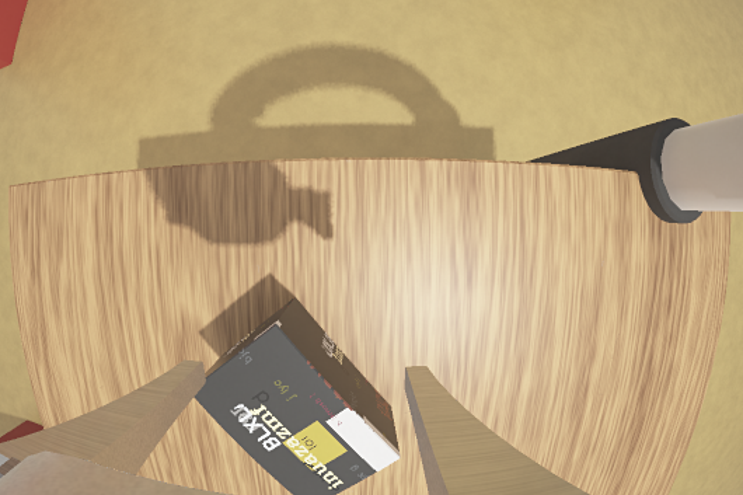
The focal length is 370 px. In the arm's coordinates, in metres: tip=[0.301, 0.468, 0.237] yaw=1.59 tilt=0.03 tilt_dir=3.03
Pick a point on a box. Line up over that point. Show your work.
Box: pixel (300, 407)
Going straight down, the gripper lands at: (330, 289)
Gap right in the image ≈ -0.014 m
Gap up in the image ≈ -0.053 m
Image right, in the arm's axes = (cos(yaw), sin(yaw)) = (cos(1.59), sin(1.59)) = (-0.019, 1.000)
Image up, in the arm's axes = (-sin(yaw), cos(yaw)) = (-1.000, -0.019)
Move = gap right * image right + gap up * image up = -0.014 * (-0.019, 1.000) + (-0.053) * (-1.000, -0.019) = (0.053, -0.013) m
Goal = tip + move = (0.301, 0.468) + (0.053, -0.013) = (0.354, 0.455) m
Length of the move = sqrt(0.053^2 + (-0.013)^2) = 0.055 m
Lined up before moving (within 0.02 m)? 0.055 >= 0.02, so no
